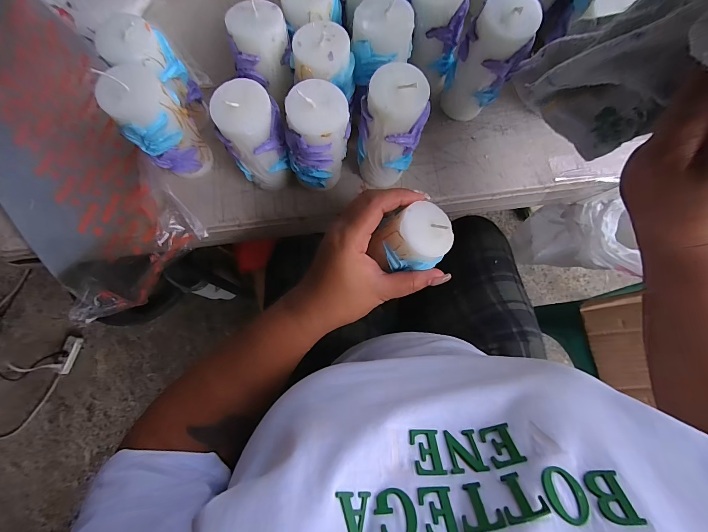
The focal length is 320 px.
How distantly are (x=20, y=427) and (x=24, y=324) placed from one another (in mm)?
318

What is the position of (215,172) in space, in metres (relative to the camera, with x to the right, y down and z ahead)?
(-0.149, -0.100, 0.349)

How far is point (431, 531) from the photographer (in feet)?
0.477

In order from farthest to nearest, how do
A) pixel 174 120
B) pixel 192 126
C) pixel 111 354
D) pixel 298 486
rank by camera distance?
1. pixel 111 354
2. pixel 192 126
3. pixel 174 120
4. pixel 298 486

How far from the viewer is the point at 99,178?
0.344 metres

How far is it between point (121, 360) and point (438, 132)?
117.4 cm

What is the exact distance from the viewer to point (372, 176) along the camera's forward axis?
0.327 meters

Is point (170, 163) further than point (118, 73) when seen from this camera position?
Yes

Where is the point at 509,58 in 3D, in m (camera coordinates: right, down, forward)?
(0.130, -0.173, 0.271)

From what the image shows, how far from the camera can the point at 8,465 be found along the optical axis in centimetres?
98.4

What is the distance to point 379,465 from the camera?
0.543ft

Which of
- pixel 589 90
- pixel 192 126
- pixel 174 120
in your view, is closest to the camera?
pixel 589 90

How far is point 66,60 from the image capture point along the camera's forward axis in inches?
14.28

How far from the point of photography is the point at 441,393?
20.1cm

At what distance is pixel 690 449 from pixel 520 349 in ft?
0.806

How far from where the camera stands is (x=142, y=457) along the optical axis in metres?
0.241

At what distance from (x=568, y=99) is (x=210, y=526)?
1.125 feet

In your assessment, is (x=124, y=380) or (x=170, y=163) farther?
(x=124, y=380)

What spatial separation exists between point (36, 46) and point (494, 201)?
54.1 cm

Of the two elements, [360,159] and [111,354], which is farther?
[111,354]

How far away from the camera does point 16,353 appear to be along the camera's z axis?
1048 mm

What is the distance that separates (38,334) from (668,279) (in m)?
1.543

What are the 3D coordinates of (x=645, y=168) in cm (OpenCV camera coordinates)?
(16.5, -5.5, 18.3)
